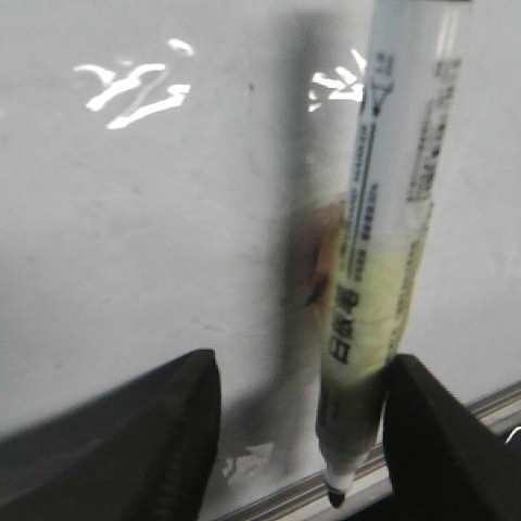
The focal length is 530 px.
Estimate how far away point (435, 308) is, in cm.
15.4
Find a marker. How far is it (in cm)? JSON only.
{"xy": [416, 40], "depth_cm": 7.7}
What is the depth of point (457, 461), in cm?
7.4
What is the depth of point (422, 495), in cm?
8.6
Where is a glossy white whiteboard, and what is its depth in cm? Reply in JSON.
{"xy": [150, 151], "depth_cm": 9.1}
